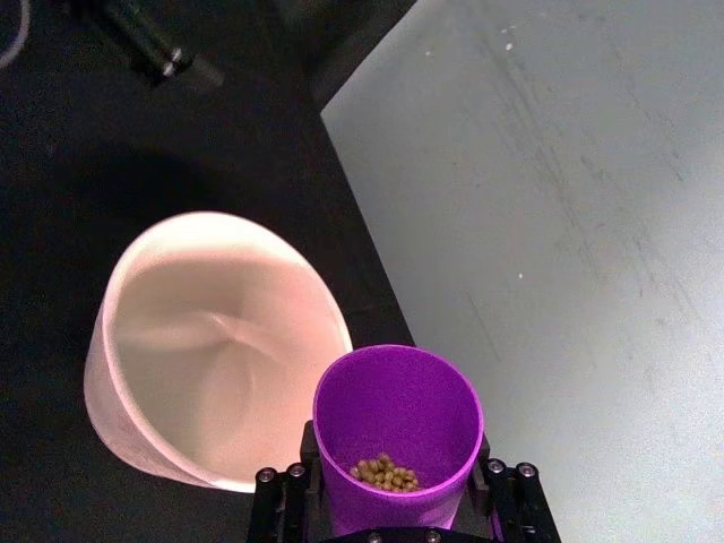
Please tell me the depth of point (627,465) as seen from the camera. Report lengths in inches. 23.8 in
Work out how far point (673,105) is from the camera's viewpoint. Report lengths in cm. 56.3 cm
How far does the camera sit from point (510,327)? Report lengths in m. 0.693 m
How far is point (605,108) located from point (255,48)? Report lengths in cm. 46.9 cm
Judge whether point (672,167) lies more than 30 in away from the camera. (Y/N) N
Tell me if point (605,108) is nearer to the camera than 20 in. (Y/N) N
